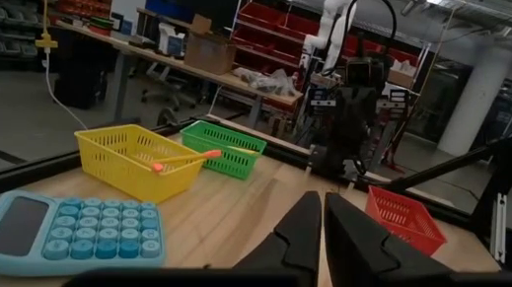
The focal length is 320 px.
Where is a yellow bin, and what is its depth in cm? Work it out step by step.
Position in the image: (127, 168)
Opposite edges: (79, 131), (188, 186)
Size in the image = sqrt((188 - 79)**2 + (186 - 131)**2) = 122 px
True size ~ 16.5 cm
Distance from the camera = focal length * true size / size in the image = 320 * 16.5 / 122 = 43.3 cm
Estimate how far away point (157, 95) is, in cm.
403.3
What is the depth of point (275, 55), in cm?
427.6
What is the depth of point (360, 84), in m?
0.611
